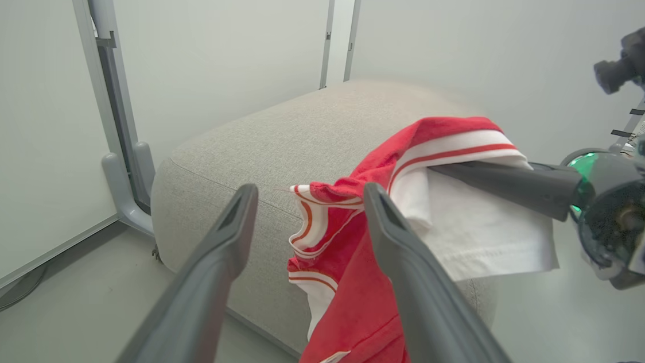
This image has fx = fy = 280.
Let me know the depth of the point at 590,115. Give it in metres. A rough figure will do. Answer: 1.04 m
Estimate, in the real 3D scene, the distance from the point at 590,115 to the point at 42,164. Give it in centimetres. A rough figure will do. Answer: 168 cm
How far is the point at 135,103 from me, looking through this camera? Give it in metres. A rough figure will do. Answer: 0.65 m
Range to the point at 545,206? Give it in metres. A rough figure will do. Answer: 0.15 m
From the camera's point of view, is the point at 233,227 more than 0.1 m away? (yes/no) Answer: no
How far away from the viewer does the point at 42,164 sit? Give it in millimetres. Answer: 515 mm
